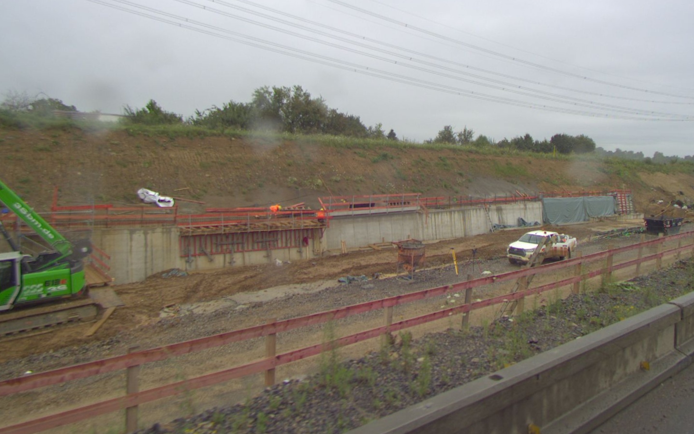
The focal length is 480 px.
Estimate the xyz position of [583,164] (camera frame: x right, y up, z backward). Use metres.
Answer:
(37.79, 7.96, -74.42)

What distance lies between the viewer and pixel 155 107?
47.5 m

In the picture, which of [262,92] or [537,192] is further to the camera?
[262,92]

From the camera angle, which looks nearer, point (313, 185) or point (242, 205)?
point (242, 205)

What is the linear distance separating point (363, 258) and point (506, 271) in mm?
8841

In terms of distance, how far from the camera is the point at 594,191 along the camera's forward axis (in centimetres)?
6505

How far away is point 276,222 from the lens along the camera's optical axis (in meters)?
33.0

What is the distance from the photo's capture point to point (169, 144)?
3769 centimetres

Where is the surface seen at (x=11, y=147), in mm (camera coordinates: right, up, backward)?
(-21435, 4320, -31713)

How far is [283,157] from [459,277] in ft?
72.5

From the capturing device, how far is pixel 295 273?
85.8 feet

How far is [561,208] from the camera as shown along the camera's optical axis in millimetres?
55388

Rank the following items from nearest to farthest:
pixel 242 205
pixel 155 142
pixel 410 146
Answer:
pixel 242 205 < pixel 155 142 < pixel 410 146

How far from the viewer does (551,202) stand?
54.5 metres

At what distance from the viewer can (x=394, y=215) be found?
40.0m

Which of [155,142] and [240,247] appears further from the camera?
[155,142]

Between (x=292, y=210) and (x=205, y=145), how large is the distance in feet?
35.5

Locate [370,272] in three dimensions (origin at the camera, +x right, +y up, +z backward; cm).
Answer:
(134, -297, -2700)

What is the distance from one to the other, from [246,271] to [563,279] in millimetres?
16641

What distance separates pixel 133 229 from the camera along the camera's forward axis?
28515 mm

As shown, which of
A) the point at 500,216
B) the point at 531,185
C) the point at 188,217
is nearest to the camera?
the point at 188,217

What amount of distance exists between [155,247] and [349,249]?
13073mm

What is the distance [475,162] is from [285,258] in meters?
31.4
